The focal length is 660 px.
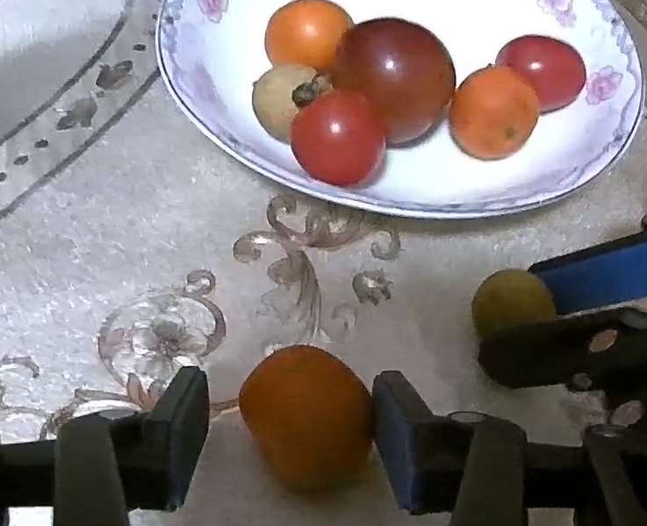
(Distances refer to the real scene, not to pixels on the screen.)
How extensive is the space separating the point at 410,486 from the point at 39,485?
0.059m

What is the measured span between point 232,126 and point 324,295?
0.059 meters

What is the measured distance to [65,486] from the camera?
0.078 m

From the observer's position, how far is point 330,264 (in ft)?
0.663

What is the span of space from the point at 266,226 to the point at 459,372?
0.076 m

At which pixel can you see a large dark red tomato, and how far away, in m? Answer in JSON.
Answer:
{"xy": [396, 76], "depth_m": 0.192}

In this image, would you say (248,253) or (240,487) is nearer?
(240,487)

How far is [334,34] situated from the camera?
0.701 feet

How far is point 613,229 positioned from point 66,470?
0.640ft

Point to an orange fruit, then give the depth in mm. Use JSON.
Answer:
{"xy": [305, 416], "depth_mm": 136}

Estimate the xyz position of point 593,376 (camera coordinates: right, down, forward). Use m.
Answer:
(0.058, 0.025, 0.130)

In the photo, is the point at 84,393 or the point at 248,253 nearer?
the point at 84,393

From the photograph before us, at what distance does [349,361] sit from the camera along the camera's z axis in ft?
0.608

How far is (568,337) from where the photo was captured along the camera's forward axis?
14.4 cm

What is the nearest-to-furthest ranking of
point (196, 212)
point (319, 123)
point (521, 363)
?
point (521, 363) → point (319, 123) → point (196, 212)

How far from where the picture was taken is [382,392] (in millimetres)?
137

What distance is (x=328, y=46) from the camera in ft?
0.698

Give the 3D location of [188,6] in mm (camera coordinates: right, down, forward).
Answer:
(-50, -95, 226)

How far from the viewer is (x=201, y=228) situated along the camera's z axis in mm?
206
